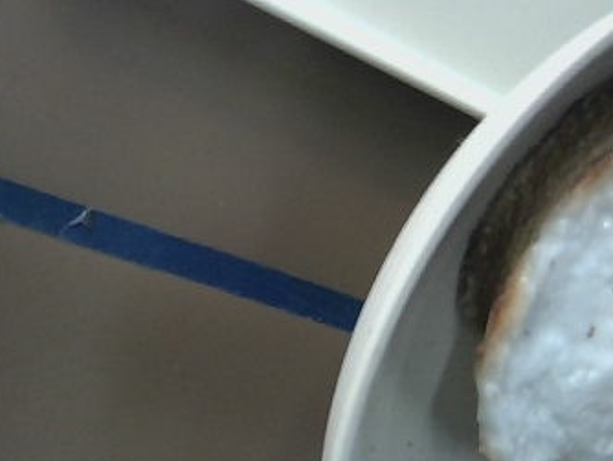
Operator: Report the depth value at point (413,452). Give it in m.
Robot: approximately 0.173 m
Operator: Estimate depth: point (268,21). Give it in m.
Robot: approximately 0.219 m
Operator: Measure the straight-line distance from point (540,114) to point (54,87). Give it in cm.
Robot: approximately 11.6 cm
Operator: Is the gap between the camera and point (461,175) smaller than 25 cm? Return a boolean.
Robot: true
